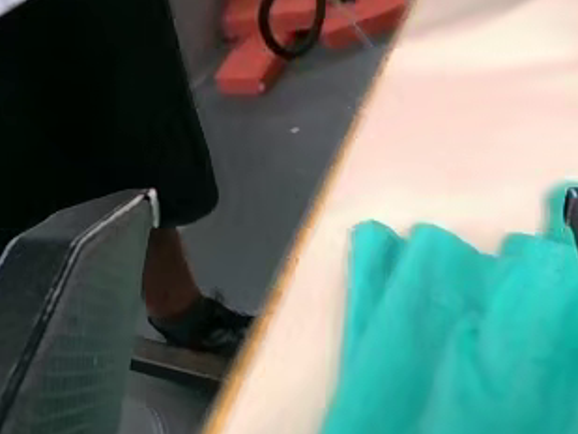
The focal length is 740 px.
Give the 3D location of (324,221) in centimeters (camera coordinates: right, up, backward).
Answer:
(1.3, -0.1, -26.2)

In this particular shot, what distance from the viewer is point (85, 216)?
0.297 feet

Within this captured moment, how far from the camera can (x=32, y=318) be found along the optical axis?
6.8 centimetres

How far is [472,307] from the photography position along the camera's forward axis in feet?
0.686

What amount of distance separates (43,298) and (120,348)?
2.1 cm

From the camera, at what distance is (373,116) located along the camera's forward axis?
0.300m

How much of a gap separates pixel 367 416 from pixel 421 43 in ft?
0.625

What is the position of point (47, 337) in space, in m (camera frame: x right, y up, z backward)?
(-0.021, -0.010, -0.067)

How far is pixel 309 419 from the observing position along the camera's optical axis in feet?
0.688

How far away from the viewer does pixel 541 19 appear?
1.038ft

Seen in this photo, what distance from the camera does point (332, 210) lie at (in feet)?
0.871

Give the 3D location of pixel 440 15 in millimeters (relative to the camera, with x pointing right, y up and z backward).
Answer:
(72, 96, -338)

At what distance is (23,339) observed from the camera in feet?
0.216

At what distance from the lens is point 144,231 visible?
101 mm
